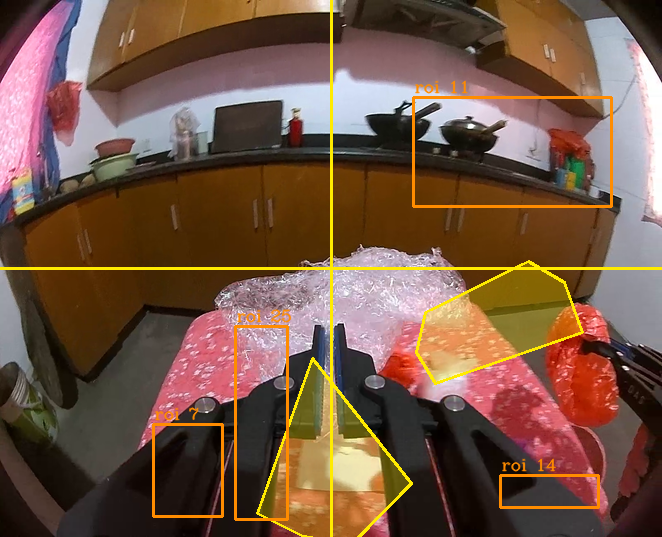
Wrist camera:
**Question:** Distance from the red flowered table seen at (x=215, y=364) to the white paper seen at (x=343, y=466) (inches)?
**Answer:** 8.8

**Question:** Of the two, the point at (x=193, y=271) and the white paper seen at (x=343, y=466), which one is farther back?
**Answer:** point at (x=193, y=271)

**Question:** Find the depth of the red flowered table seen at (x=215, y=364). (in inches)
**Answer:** 12.6

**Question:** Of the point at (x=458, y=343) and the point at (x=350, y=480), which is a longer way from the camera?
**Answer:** point at (x=458, y=343)

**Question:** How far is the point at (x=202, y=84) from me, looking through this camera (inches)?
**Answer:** 43.6

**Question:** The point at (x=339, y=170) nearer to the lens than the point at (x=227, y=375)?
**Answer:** No

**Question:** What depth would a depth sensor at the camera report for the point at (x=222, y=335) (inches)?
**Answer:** 14.6

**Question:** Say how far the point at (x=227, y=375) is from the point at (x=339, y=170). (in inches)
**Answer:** 30.1

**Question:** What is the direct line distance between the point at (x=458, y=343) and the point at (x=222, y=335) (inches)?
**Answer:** 14.9

